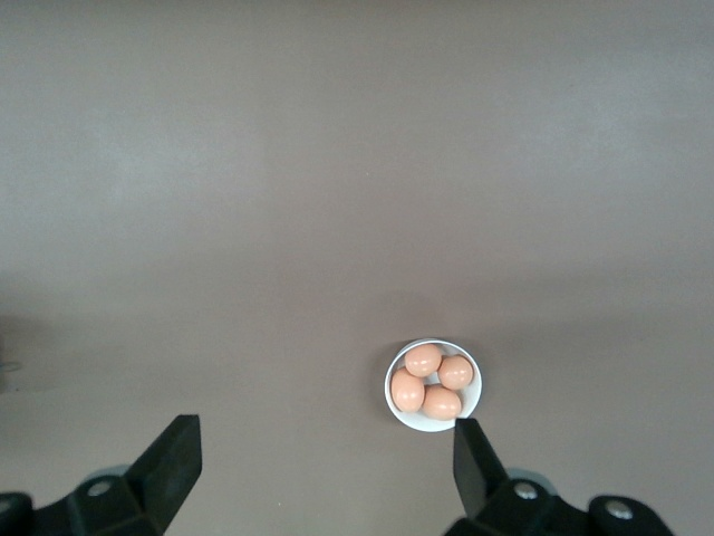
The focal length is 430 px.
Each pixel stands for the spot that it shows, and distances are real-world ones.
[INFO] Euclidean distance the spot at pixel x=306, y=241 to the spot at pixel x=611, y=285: 0.397 m
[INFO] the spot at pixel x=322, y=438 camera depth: 0.586 m
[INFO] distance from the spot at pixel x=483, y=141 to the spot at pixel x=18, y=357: 0.667 m
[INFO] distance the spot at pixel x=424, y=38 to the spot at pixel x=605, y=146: 0.257 m
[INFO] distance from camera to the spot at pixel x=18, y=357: 0.570 m
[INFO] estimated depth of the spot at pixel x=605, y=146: 0.527 m
